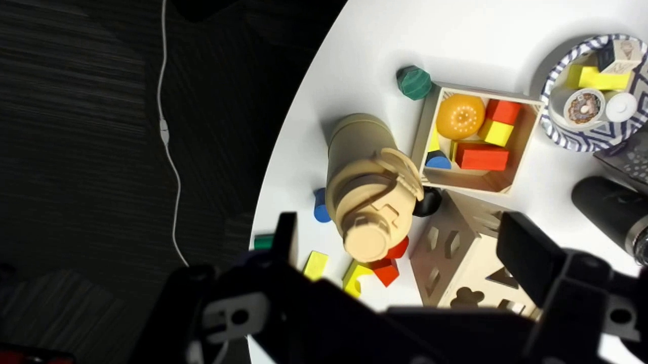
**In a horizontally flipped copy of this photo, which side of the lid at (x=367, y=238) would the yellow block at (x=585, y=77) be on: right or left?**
left

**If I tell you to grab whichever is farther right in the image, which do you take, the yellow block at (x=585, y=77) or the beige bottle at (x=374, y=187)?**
the yellow block

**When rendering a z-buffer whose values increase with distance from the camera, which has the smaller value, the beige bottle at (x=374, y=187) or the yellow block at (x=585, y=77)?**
the beige bottle

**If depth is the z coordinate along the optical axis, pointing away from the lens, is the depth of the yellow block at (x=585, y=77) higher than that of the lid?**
yes

